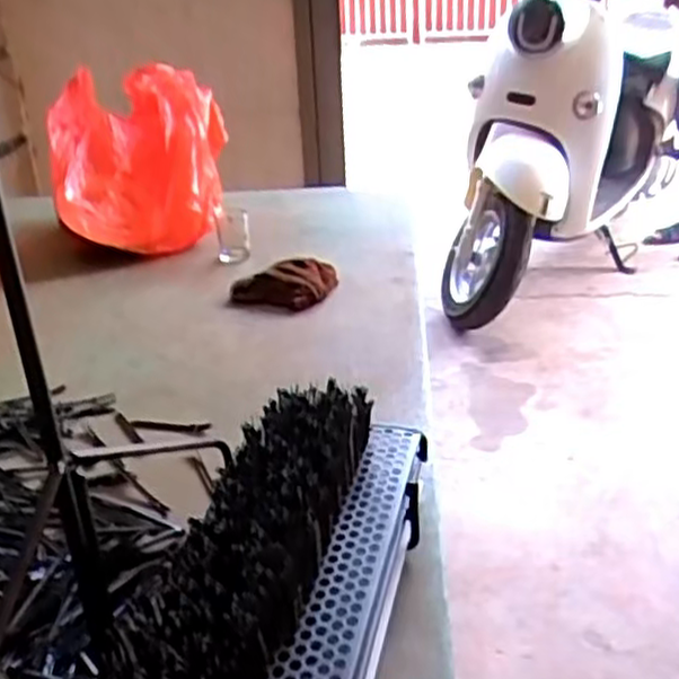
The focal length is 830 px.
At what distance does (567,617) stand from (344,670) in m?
0.950

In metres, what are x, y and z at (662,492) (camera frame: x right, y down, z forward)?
(0.628, 0.297, 1.635)

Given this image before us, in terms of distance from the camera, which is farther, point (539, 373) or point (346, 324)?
point (539, 373)

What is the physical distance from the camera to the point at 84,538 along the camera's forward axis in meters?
0.465

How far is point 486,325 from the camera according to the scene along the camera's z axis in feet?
7.109

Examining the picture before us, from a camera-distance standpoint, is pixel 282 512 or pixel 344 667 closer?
pixel 344 667

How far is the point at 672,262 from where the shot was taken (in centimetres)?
257.3

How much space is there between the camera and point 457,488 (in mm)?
1638

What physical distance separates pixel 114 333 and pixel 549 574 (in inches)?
34.67

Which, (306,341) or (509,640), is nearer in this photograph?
(306,341)

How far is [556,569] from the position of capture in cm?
148.1

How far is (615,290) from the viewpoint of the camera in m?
2.448

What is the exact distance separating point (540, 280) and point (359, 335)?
158.5 cm

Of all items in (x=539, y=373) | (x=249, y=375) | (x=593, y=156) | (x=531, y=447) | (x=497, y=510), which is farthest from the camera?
(x=593, y=156)

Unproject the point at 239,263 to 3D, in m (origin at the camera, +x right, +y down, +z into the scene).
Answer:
(-0.151, -0.116, 1.258)

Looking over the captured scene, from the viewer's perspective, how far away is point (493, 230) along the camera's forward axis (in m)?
2.160

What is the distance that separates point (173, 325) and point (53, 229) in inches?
12.27

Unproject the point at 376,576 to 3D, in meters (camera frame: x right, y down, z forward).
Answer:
(0.025, 0.164, 0.578)

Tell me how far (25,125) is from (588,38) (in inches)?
63.58

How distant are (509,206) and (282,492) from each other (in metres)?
1.479

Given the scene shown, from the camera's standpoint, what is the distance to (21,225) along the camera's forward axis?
1.283m

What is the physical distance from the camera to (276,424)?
66.9 centimetres

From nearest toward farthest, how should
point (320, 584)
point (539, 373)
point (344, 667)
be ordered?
point (344, 667) → point (320, 584) → point (539, 373)
